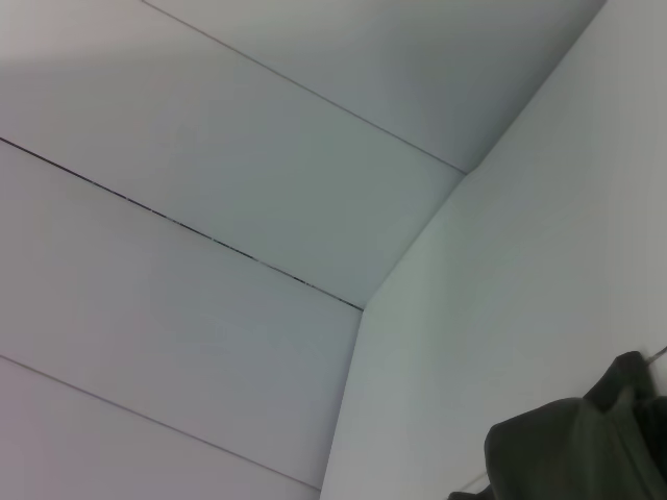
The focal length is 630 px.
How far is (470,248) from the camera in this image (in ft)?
2.97

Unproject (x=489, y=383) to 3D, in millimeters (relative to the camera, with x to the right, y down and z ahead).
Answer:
(155, 136, 656)

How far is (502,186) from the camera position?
2.935 ft

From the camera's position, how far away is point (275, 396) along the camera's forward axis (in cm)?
113.6

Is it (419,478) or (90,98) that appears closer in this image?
(419,478)

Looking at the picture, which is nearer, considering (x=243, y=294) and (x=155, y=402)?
(x=155, y=402)

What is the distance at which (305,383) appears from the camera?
117.8cm

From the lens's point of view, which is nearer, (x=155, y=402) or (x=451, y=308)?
(x=451, y=308)

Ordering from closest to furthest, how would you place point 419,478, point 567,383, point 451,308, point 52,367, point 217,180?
point 567,383
point 419,478
point 451,308
point 52,367
point 217,180

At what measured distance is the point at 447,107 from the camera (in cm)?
100.7

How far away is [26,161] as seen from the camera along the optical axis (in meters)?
1.17

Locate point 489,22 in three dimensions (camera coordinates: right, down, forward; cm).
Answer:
(21.3, -32.8, 90.8)

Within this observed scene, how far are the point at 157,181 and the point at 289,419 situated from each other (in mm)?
499

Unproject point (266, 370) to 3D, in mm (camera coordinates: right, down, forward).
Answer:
(-134, 216, 1156)

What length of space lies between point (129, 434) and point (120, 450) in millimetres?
27

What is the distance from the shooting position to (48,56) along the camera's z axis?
1.05 meters

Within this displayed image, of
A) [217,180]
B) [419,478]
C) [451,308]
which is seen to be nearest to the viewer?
[419,478]

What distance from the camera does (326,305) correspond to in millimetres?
1302

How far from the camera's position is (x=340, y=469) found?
3.302ft

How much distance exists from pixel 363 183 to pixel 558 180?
1.486ft

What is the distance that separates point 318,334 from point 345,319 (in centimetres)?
8.0

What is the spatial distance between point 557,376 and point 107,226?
2.936 ft

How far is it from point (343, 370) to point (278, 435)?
0.20 m
